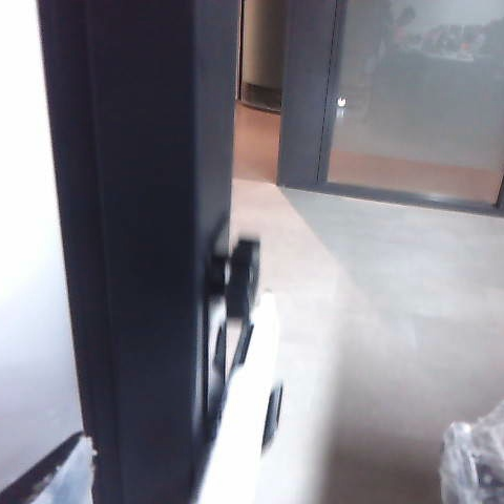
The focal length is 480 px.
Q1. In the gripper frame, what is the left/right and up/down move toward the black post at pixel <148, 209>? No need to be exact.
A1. Slide 3 cm left and 3 cm up.

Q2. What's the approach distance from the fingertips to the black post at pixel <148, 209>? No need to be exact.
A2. The black post at pixel <148, 209> is 3 cm ahead.

